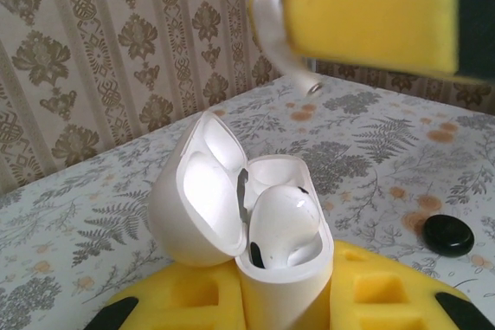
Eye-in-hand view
### how wide would u say the small black disc at (446,235) is
Use a full sentence.
The width across the small black disc at (446,235) works out to 0.048 metres.

### How far does the camera sit from the lid at (195,222)? Use a full sentence.
From the lens, the lid at (195,222) is about 0.059 metres away.

